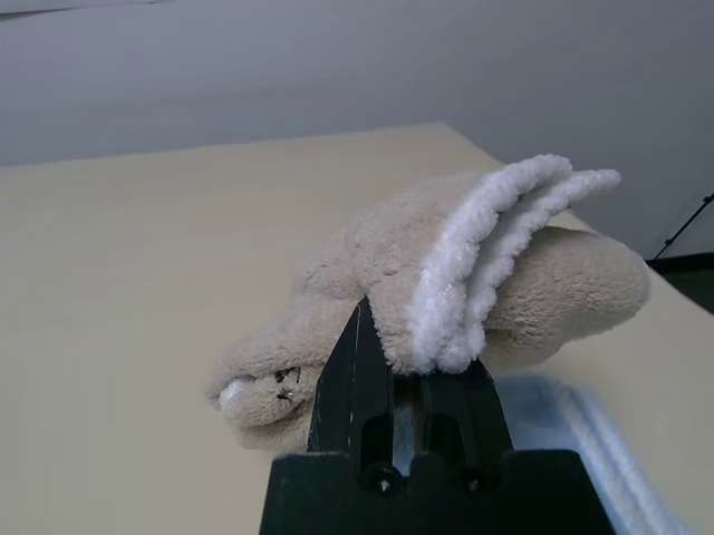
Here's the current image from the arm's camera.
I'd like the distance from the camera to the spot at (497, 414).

8.1 centimetres.

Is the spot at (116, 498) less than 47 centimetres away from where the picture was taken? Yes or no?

Yes.

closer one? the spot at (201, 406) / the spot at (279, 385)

The spot at (279, 385).

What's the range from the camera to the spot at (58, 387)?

31.1 centimetres.

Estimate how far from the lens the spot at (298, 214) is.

53.6 centimetres.

